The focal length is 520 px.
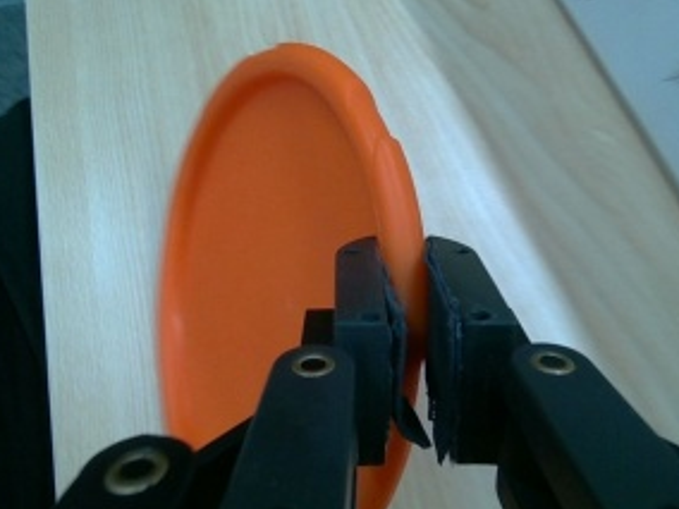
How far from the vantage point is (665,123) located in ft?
0.796

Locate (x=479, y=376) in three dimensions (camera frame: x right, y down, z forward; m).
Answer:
(0.021, 0.018, 0.078)

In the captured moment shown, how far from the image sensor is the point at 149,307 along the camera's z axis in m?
0.224

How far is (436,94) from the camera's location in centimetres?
27.2

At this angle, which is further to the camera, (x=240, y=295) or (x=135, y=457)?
(x=240, y=295)

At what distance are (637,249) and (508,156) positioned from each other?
0.246ft

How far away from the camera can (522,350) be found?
0.243 ft

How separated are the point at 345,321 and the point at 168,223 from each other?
6.47 inches

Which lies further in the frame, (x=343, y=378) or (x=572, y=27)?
(x=572, y=27)

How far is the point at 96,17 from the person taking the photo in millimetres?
291

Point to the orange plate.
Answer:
(273, 254)

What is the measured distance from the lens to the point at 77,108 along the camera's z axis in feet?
0.874

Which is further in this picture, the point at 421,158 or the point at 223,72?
the point at 223,72

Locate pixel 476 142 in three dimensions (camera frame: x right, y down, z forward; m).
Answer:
(0.070, -0.057, 0.260)

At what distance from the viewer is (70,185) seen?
249 mm

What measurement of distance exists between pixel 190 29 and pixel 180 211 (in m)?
0.127

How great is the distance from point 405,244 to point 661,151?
0.213 meters

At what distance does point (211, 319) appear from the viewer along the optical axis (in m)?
0.204
